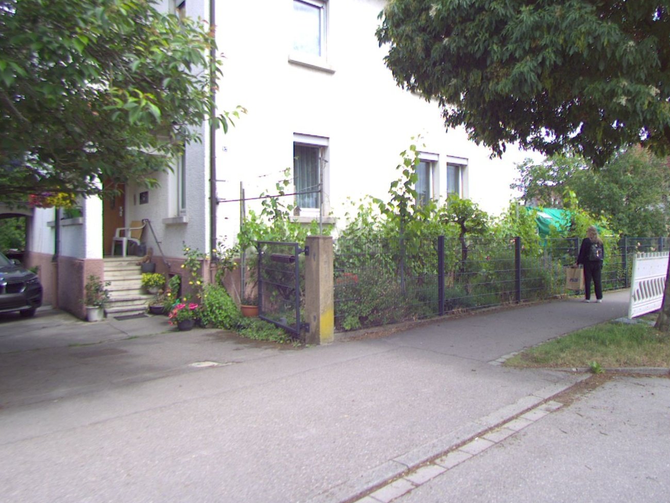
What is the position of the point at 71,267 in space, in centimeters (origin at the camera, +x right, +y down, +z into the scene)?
(-560, 31, 1099)

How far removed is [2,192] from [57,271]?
21.1 ft

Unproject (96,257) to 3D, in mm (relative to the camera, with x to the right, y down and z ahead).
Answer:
(-5822, 124, 12625)

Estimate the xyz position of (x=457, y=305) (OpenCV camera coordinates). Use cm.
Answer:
(226, 96, 943)

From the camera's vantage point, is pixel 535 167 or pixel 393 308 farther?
pixel 535 167

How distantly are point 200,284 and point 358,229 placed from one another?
3793 mm

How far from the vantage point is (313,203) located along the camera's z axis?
459 inches

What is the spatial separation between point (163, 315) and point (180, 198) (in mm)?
2488

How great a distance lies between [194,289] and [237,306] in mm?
1092

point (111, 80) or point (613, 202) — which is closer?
point (111, 80)

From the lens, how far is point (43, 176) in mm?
5441

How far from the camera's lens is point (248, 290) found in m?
10.0

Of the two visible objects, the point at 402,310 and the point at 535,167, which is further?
the point at 535,167

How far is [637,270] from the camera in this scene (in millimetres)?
7837

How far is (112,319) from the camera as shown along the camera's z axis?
33.0ft

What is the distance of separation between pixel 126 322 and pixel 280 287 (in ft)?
10.4

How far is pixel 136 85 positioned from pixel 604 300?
10.0m

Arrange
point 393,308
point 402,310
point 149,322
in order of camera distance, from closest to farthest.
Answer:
point 393,308, point 402,310, point 149,322

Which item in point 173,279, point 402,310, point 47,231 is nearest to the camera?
point 402,310

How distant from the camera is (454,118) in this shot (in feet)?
24.0

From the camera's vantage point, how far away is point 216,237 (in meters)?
9.53

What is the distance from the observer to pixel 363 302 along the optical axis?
7249 mm

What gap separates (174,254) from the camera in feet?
35.6
